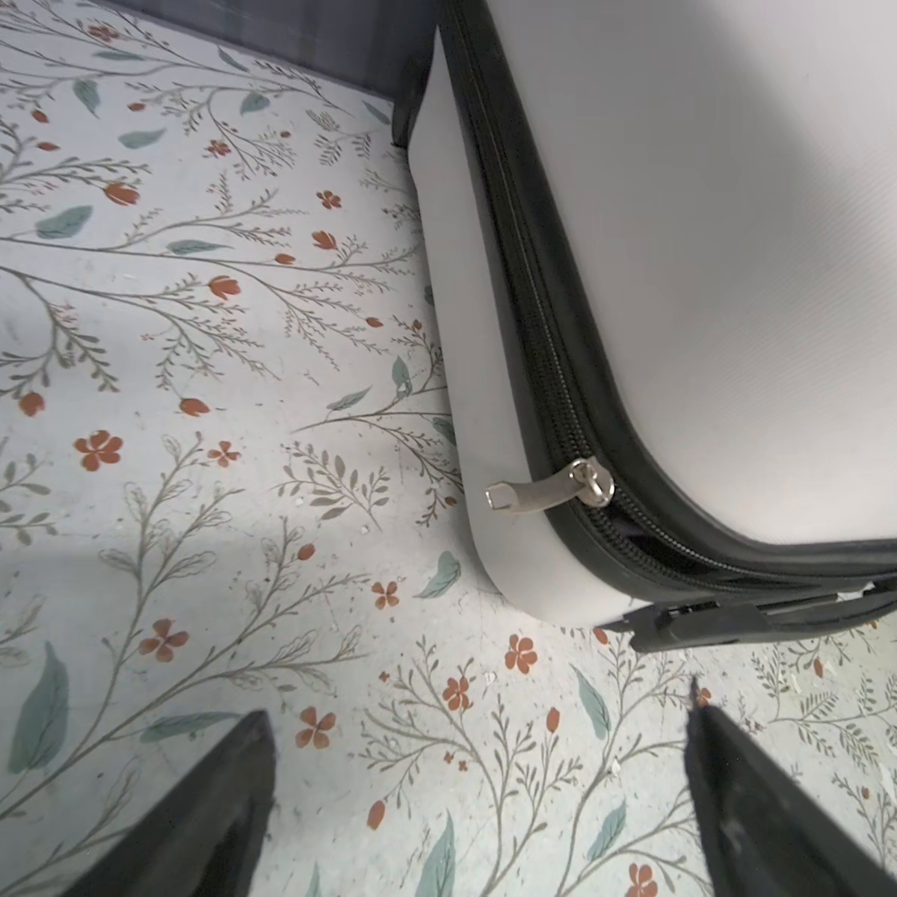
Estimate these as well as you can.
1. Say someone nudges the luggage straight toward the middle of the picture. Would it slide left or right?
Left
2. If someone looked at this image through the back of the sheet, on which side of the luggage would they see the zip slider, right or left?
Right
